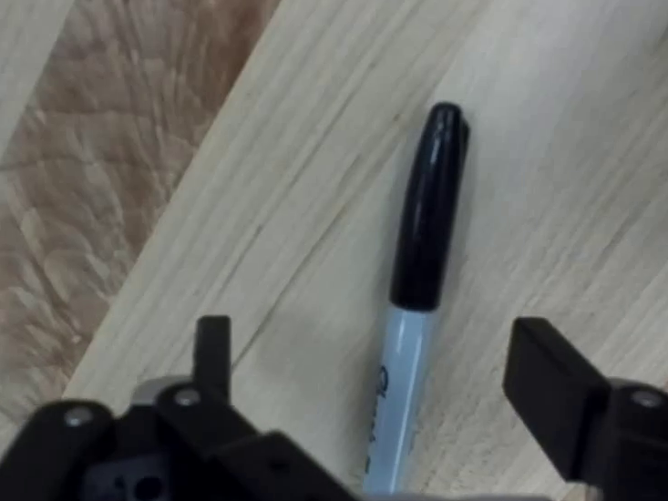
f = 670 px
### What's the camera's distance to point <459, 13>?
6.5 in.

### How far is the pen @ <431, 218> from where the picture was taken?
6.6 in.

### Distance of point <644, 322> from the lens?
7.5 in.

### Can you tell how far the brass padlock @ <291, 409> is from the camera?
I can't find the brass padlock in this picture.

